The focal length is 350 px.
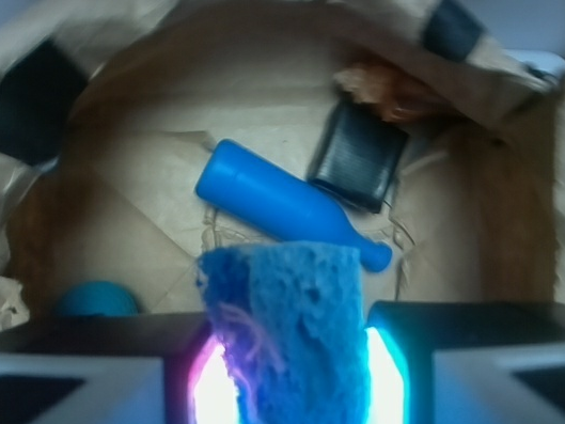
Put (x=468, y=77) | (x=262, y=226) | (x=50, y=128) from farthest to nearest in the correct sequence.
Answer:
(x=262, y=226) → (x=468, y=77) → (x=50, y=128)

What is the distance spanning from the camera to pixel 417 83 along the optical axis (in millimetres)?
172

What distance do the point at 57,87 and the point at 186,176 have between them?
9.3 centimetres

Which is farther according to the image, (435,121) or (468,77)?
(435,121)

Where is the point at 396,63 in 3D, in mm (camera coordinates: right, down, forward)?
(53, -69, 160)

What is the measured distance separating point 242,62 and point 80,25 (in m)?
0.097

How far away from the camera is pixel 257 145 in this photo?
0.201 metres

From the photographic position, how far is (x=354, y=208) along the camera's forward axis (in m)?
0.207

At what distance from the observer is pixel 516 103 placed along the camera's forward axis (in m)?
0.130

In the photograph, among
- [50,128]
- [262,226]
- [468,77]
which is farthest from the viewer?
[262,226]

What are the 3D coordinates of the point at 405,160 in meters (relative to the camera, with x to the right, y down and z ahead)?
(0.071, -0.030, 0.203)

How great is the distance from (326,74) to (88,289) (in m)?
0.166

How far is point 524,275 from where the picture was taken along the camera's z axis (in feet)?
0.637

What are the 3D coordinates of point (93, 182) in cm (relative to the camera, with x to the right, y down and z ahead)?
(-10.4, -1.6, 19.1)

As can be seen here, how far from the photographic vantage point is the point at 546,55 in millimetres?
215

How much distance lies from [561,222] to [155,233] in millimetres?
183

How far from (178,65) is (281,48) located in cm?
5.5

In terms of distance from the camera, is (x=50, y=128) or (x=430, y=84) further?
(x=430, y=84)

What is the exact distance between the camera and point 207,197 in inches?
6.79

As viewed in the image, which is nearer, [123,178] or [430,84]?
[430,84]

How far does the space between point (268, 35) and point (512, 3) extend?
5.17 inches

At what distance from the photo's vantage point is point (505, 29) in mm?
195

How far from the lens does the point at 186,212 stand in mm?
196
